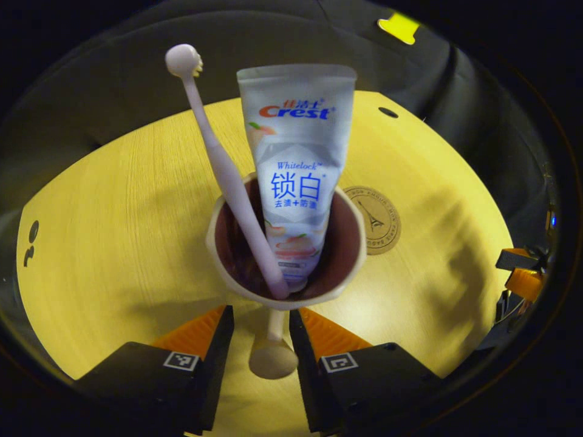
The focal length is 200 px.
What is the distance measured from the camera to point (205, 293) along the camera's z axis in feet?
0.498

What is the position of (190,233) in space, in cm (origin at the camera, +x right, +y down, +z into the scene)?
(-9.9, 1.7, 17.4)

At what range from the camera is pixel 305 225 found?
0.332ft

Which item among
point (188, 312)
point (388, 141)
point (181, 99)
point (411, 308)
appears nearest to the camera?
point (188, 312)

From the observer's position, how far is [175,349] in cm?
6.5

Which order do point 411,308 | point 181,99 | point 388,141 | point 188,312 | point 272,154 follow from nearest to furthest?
point 272,154
point 188,312
point 411,308
point 181,99
point 388,141

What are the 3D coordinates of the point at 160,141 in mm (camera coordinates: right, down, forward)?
(-193, -137, 225)

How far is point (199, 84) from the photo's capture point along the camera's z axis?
221 millimetres

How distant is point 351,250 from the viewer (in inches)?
3.88

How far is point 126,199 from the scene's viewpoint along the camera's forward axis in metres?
0.176

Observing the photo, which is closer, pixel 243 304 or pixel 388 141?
pixel 243 304

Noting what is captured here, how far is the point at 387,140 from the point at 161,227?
0.381m

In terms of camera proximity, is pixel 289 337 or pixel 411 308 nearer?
pixel 289 337

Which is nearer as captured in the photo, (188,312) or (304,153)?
(304,153)

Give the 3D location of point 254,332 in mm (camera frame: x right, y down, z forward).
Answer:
(-29, 116, 143)

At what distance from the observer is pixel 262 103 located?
6.1cm

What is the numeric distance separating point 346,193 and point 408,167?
156mm

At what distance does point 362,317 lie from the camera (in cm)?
16.3

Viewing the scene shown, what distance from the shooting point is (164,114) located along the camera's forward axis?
24.2 cm

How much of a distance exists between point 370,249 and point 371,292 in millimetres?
52

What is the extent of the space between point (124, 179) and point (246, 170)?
174mm

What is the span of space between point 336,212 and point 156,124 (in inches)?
13.61

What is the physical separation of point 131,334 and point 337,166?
24.2 centimetres
